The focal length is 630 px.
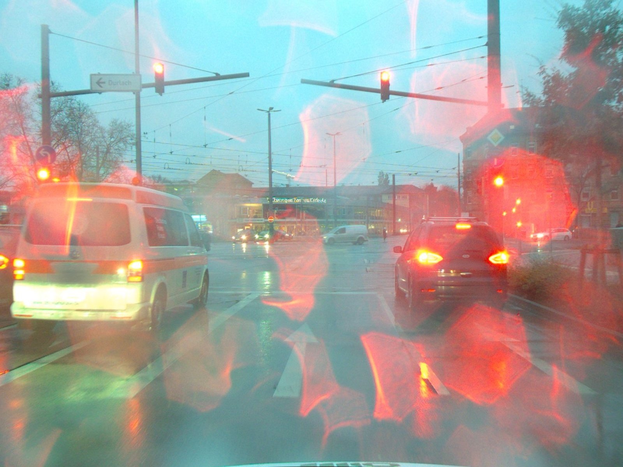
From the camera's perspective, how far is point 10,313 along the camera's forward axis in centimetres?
824

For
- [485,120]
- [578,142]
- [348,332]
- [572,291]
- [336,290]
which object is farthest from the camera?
[485,120]

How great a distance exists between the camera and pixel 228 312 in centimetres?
1170

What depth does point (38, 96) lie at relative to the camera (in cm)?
1850

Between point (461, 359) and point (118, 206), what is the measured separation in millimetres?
6668

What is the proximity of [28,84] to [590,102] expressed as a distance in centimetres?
1515

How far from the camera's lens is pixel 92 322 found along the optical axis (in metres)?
8.38

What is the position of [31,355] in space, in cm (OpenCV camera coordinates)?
(-370, 154, 834)

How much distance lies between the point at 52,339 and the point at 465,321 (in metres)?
7.08

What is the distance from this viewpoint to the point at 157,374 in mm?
8377

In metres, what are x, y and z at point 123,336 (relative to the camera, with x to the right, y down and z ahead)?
(-2.48, 1.29, 8.32)

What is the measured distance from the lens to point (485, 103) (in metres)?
19.7

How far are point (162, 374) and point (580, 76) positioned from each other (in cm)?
813

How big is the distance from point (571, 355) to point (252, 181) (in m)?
60.3

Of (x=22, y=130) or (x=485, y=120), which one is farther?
(x=485, y=120)

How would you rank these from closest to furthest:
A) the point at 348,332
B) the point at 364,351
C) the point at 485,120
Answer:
the point at 364,351 < the point at 348,332 < the point at 485,120

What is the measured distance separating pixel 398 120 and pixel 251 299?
8.92 meters

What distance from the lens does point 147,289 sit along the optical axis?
340 inches

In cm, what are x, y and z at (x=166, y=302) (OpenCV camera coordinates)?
(-196, 90, 855)

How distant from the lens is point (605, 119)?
10.4 metres

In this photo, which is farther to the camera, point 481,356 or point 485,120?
point 485,120

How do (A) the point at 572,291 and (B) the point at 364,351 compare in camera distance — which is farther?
(A) the point at 572,291

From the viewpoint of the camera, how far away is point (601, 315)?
35.6 feet
